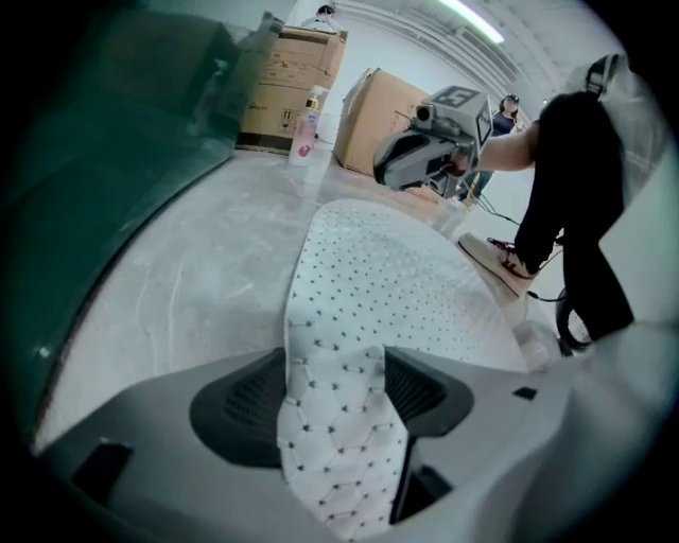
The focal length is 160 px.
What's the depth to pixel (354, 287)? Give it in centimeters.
15.7 centimeters.
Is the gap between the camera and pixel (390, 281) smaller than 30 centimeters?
Yes.
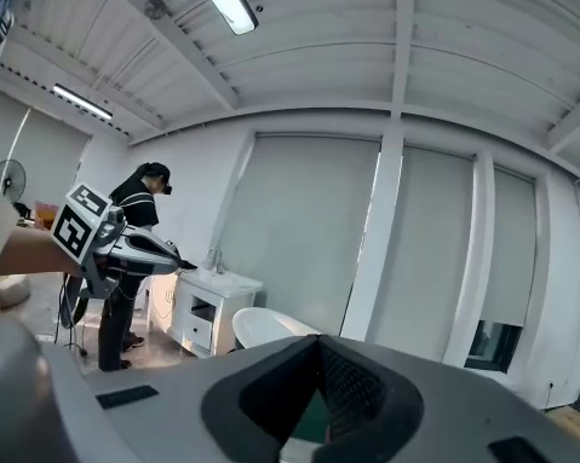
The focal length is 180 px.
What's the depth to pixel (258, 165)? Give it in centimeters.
210.4 centimeters.
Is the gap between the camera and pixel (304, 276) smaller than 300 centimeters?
Yes.
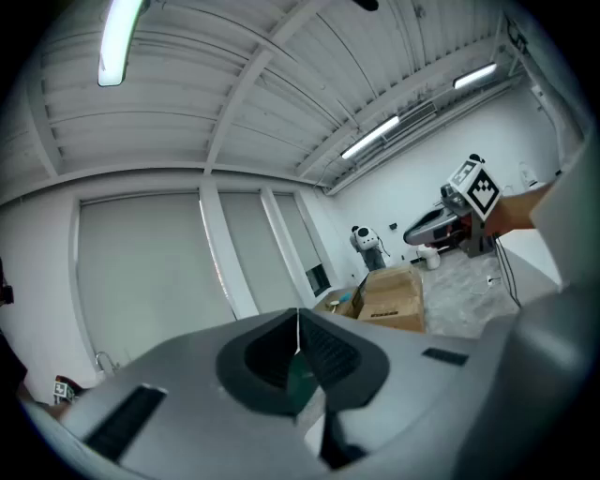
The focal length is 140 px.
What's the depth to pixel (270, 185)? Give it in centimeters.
232.5 centimeters.
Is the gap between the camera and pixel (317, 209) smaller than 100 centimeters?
No.
